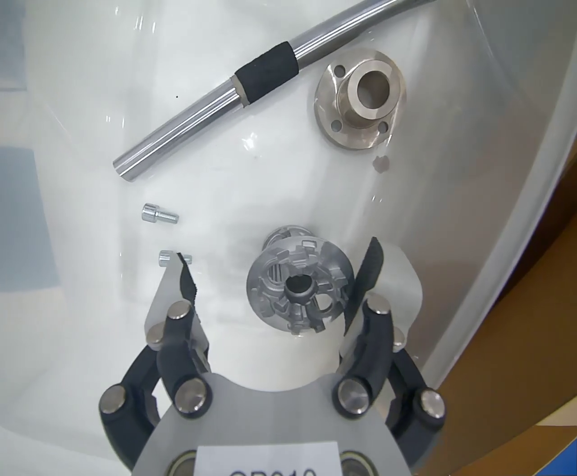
> Work out how far the cast hub near (295,287) is from the camera's viewpoint.
A: 11 centimeters
B: 18 centimeters
A
> Okay, the point at (364,452) versus the point at (233,117): which one's closer to the camera?
A: the point at (364,452)
B: the point at (233,117)
A
> From the camera, how far is the point at (203,223)?
A: 17 centimeters
B: 31 centimeters
A
> How far does the point at (191,115) lie from the point of view of this shot?
A: 21 centimeters
B: 14 centimeters
C: 53 centimeters
D: 34 centimeters
B
> What is the depth value of the point at (327,29)?
A: 5 centimeters
B: 8 centimeters
C: 12 centimeters
D: 18 centimeters
C
